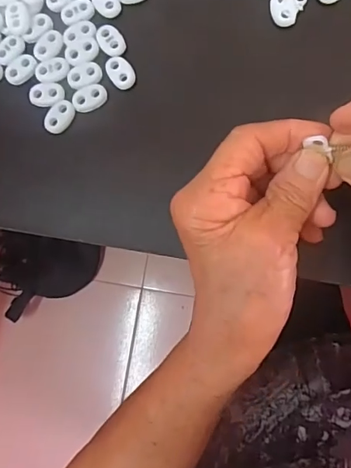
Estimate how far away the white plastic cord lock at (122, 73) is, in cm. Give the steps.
Opposite edges: (120, 56), (120, 90)
True size: about 2.1 cm
Size in the image = 90 - 56 = 34 px
Focal length: about 460 px
Distance from the camera = focal length * true size / size in the image = 460 * 2.1 / 34 = 28.4 cm
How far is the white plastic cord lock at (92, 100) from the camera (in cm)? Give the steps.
Opposite edges: (72, 105), (106, 91)
True size: about 2.3 cm
Size in the image = sqrt((106 - 72)^2 + (105 - 91)^2) = 37 px
Distance from the camera = focal length * true size / size in the image = 460 * 2.3 / 37 = 28.6 cm
